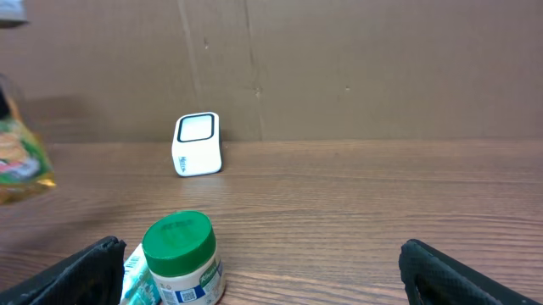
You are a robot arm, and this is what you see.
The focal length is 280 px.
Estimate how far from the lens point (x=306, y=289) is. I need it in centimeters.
28.8 cm.
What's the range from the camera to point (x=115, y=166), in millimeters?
609 mm.
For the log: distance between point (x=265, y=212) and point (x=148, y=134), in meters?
0.466 m.
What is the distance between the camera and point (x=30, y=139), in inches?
11.7 in.
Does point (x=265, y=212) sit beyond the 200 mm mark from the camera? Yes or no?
Yes.
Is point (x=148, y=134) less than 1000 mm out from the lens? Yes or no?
Yes.
